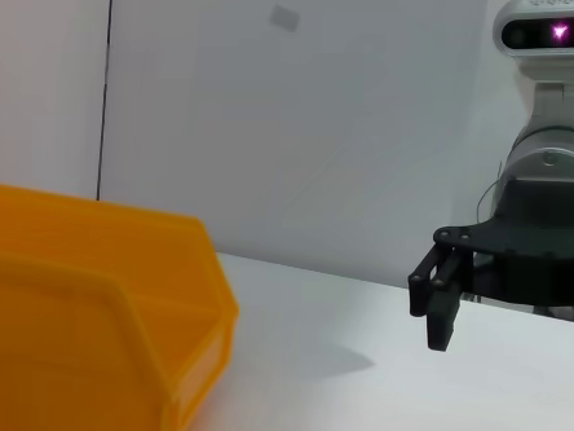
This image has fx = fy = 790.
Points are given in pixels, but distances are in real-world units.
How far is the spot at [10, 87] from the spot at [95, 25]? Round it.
The distance is about 17 centimetres.
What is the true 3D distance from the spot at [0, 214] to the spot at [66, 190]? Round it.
30 centimetres
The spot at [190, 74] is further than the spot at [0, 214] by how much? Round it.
Approximately 32 centimetres.
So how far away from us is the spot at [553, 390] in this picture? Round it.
Maybe 63 centimetres.
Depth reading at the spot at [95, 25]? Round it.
Close to 83 centimetres.
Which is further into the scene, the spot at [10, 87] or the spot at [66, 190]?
That's the spot at [66, 190].
